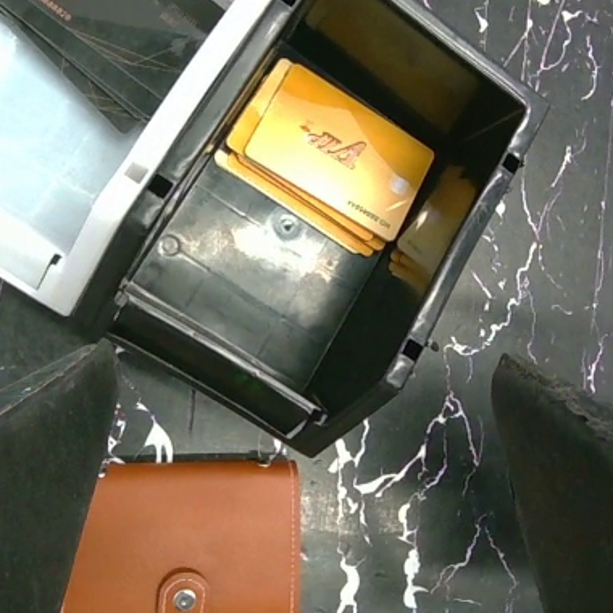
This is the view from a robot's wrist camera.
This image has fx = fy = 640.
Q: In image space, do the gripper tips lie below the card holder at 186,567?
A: no
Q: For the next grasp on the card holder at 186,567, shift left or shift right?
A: left
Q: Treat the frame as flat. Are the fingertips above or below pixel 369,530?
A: above
